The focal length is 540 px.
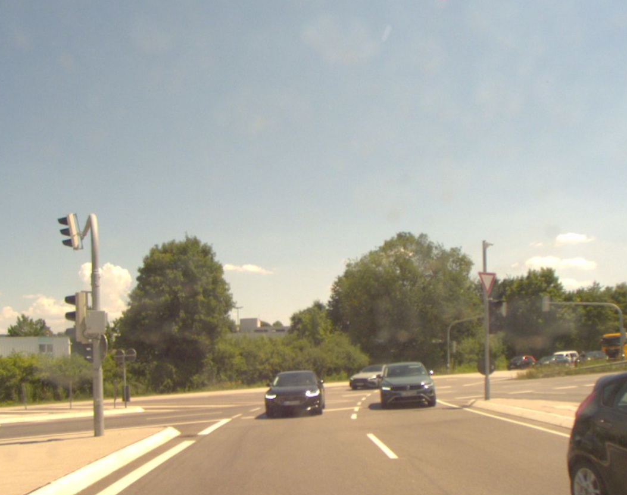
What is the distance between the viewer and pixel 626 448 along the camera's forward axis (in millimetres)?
4027

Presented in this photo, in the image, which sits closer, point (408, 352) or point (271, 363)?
point (271, 363)

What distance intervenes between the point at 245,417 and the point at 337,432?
6.85 metres

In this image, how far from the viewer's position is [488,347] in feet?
214

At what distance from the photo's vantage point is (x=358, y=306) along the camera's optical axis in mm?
59040

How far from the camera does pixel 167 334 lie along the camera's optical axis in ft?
151

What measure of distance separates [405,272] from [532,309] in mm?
23365

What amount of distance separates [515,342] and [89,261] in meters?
66.4

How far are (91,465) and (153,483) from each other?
1491mm

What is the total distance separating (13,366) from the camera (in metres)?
38.7

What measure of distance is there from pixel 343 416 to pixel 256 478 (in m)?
9.32

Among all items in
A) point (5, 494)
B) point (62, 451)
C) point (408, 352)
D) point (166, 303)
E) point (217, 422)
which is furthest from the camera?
point (408, 352)

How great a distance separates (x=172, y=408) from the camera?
81.3 ft

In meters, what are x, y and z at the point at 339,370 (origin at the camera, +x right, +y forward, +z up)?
(2.40, 50.93, -11.74)

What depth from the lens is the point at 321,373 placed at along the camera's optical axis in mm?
50209

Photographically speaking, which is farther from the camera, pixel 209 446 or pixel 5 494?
pixel 209 446

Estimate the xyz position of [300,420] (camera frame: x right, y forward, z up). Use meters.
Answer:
(-0.41, 15.77, -5.19)

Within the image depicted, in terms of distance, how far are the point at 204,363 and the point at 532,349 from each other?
48243 millimetres

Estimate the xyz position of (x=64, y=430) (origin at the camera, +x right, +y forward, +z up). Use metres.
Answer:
(-8.43, 16.90, -6.05)

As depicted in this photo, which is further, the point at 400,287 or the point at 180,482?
the point at 400,287

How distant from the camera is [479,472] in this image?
7.37 metres

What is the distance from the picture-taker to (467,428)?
12.0 m

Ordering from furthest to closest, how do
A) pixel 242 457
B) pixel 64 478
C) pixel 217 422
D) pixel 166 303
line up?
pixel 166 303 → pixel 217 422 → pixel 242 457 → pixel 64 478
